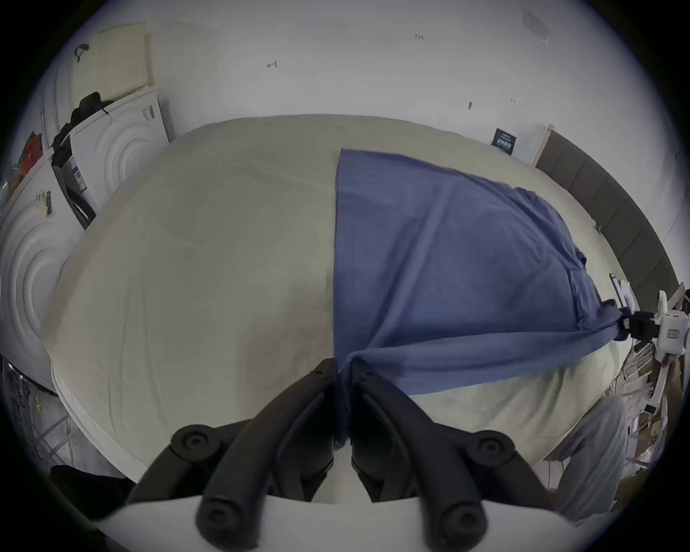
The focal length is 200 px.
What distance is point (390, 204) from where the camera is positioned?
10.25 inches

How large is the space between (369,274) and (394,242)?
0.166 ft

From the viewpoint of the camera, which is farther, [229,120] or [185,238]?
[229,120]

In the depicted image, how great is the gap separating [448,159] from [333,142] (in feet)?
1.02

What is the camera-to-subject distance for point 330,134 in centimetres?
48.2

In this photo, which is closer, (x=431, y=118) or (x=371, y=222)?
(x=371, y=222)

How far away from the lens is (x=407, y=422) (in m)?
0.06

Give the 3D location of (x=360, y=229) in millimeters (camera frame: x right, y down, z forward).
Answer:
(17, -55, 232)

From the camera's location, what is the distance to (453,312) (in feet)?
0.59

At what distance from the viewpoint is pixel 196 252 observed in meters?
0.21

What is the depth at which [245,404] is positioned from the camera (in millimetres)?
132

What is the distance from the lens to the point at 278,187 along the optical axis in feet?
0.96

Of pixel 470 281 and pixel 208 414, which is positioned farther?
pixel 470 281

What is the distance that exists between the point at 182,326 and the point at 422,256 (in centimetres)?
26.5

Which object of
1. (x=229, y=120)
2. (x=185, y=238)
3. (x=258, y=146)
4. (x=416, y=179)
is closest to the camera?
(x=185, y=238)

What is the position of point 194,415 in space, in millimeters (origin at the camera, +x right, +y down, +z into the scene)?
(-130, 120, 116)

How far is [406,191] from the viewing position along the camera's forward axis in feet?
0.92

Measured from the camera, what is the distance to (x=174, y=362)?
13.9 centimetres

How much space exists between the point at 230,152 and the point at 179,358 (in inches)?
19.12

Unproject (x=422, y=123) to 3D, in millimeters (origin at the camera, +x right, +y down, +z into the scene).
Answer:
(383, -772, 786)

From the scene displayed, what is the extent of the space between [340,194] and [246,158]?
0.28 metres

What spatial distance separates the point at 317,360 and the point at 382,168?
0.32 m

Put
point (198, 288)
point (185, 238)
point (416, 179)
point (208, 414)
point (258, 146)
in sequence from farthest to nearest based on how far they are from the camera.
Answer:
point (258, 146) → point (416, 179) → point (185, 238) → point (198, 288) → point (208, 414)
